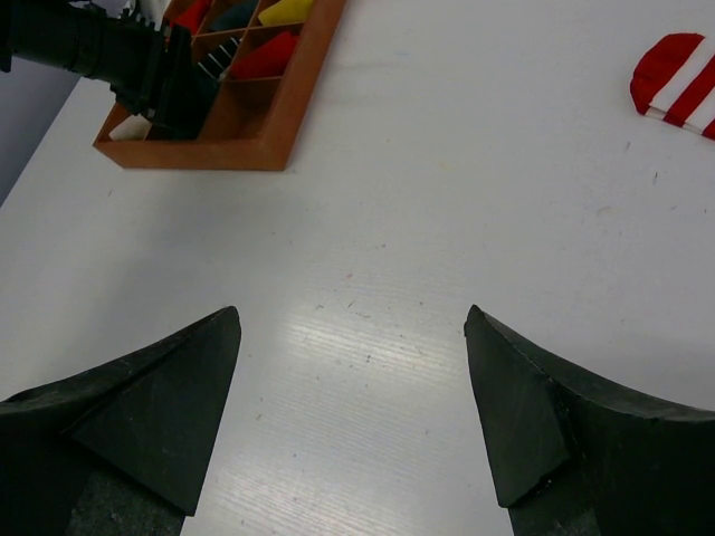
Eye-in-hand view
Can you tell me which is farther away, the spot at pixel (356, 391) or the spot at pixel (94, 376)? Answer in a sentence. The spot at pixel (356, 391) is deeper.
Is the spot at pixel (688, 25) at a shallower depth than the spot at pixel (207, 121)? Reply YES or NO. YES
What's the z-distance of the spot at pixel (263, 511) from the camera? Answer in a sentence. The spot at pixel (263, 511) sits about 34.5cm away.
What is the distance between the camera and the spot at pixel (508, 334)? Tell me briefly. Approximately 11.5cm.
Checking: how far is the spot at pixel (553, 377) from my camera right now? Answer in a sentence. It's roughly 8.6cm from the lens.
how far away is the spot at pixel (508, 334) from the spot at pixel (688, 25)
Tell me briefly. Looks like 43.7cm.
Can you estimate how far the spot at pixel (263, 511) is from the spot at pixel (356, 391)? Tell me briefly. Estimated: 12.0cm.
